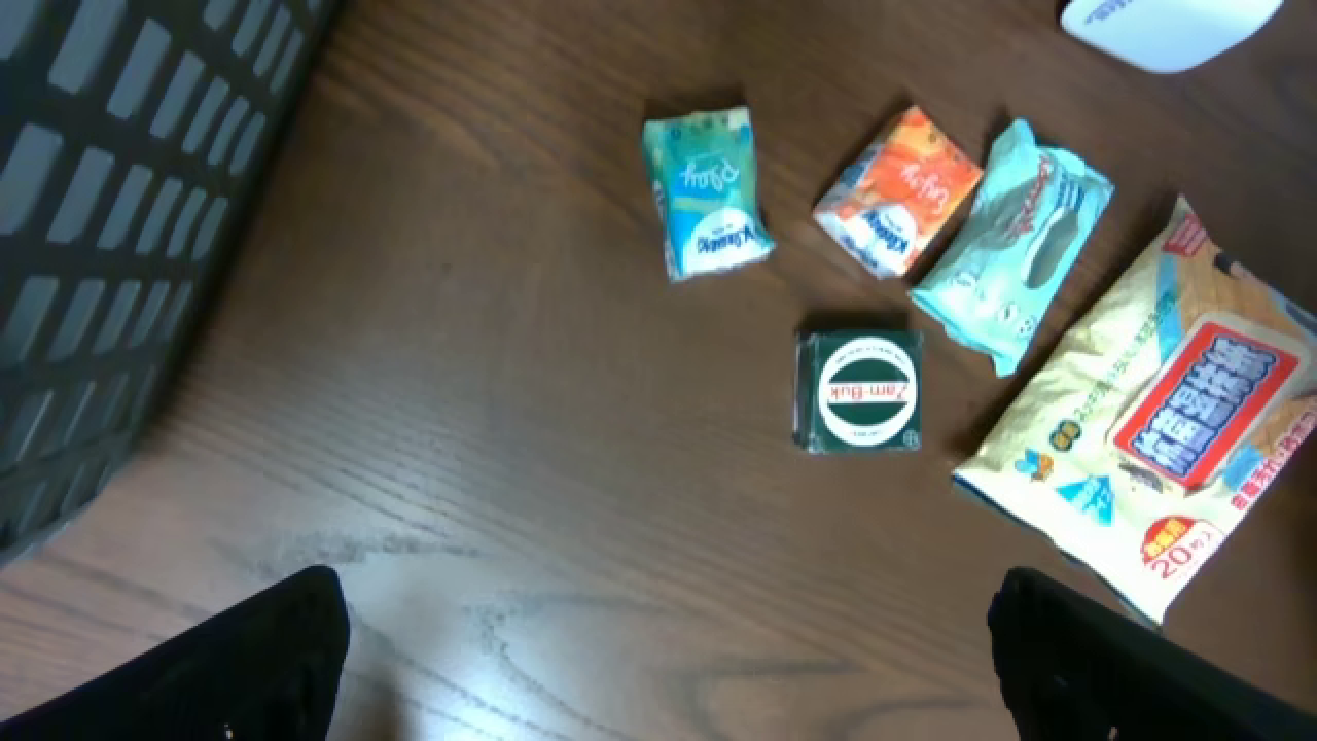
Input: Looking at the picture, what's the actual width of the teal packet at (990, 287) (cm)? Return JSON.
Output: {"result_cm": 5.5}
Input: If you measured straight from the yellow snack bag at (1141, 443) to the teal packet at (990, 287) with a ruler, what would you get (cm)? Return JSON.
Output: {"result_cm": 11.5}
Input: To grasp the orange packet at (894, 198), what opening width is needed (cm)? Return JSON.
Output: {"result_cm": 5.3}
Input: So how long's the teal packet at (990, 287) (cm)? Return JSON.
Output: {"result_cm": 11.6}
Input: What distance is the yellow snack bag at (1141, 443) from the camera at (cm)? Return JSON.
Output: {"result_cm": 34.5}
